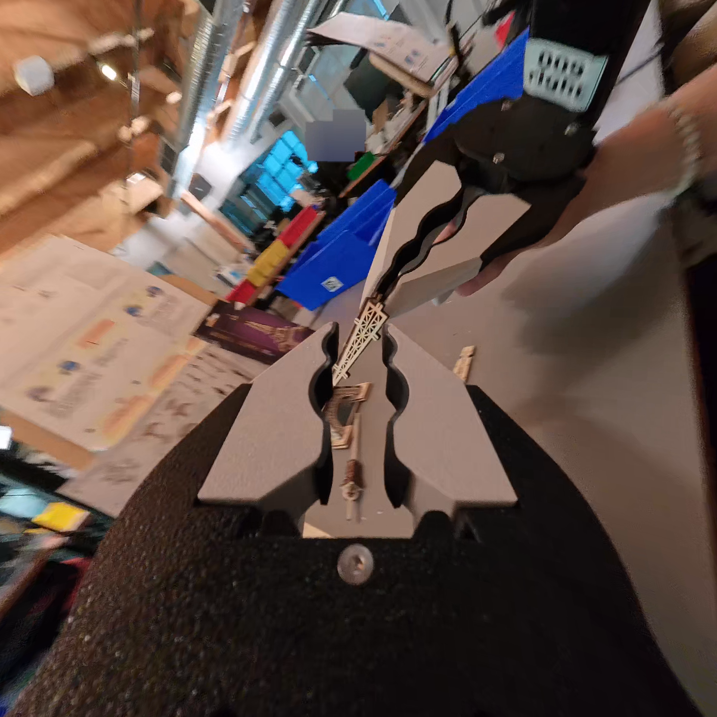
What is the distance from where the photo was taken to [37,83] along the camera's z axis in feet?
8.034

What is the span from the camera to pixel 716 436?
0.137 meters

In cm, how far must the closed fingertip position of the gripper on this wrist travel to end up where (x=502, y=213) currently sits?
10.0

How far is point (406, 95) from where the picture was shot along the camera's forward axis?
3837mm

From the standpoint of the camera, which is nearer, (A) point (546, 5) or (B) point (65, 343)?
(A) point (546, 5)

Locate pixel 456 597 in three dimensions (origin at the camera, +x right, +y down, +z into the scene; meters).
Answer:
(0.015, 0.037, 0.046)

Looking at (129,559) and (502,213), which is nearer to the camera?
(129,559)

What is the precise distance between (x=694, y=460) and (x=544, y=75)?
20.2cm

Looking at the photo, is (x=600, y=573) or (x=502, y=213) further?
(x=502, y=213)

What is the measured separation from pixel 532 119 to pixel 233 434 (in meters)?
0.224

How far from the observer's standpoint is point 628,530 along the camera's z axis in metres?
0.132

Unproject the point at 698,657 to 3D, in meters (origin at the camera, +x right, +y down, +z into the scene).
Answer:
(0.115, 0.102, 0.102)

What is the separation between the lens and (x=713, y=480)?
0.126 m

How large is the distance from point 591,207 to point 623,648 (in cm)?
24.7

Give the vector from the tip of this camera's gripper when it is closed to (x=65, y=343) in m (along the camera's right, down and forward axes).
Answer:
(-0.466, -0.009, 0.325)

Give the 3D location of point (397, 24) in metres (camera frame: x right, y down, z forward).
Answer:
(0.135, -1.168, 1.052)

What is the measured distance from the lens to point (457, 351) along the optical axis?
0.285 meters

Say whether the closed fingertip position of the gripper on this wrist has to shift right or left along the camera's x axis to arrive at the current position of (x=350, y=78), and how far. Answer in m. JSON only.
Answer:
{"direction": "left", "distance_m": 0.115}

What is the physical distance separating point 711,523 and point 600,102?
0.681 feet

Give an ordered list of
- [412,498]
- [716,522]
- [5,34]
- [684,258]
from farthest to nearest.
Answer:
[5,34]
[684,258]
[716,522]
[412,498]

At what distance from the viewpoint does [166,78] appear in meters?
4.101

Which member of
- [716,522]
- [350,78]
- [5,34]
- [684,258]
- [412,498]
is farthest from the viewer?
[350,78]

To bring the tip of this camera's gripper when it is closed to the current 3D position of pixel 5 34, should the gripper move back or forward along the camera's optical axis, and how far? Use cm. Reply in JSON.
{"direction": "forward", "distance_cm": 216.1}

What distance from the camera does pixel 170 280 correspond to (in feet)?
1.857

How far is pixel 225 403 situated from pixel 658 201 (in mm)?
341

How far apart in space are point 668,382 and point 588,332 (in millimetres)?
57

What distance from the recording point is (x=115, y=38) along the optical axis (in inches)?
110.60
